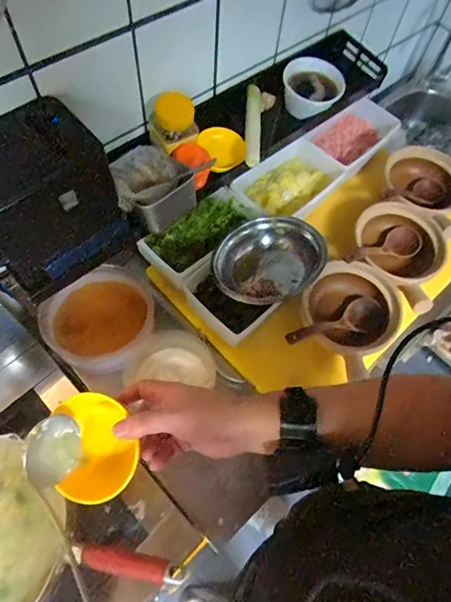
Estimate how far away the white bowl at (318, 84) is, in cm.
78.1
